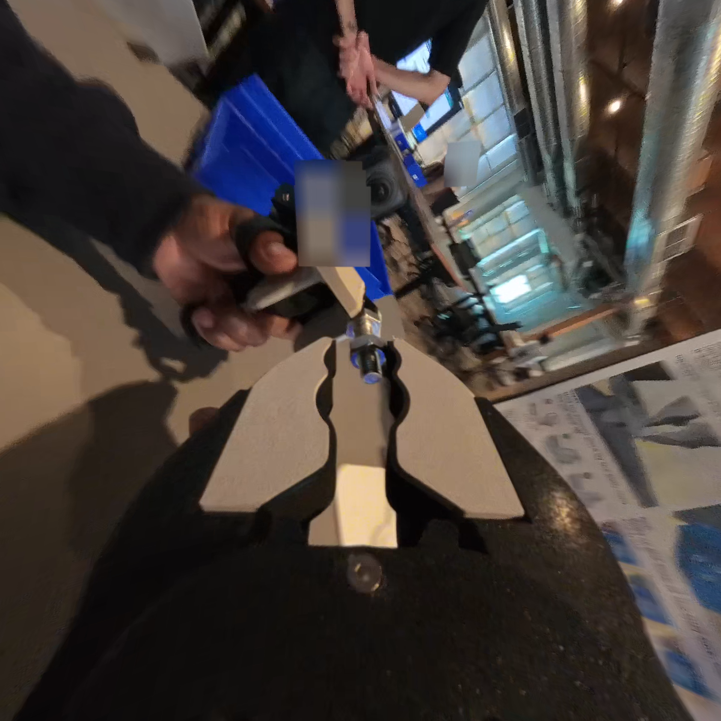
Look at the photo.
> Compute the depth of the bolt at x=368, y=364 in camera coordinates. Answer in a sentence.
The depth is 5.2 in.
> What depth would a depth sensor at the camera report for the spot at pixel x=618, y=213? Tell me briefly.
Close to 178.4 in.
> Report the depth value at the nut at x=363, y=343. Answer in a sentence.
The nut at x=363, y=343 sits about 5.4 in away.
> If I'm looking through this camera, how far away is the printed sheet at x=632, y=487? Tell me briefly.
Close to 11.7 in.
> Tell me how far into the scene the spot at pixel x=528, y=512 sits, measured from the camera. Answer in a sentence.
The spot at pixel x=528, y=512 sits about 2.5 in away.
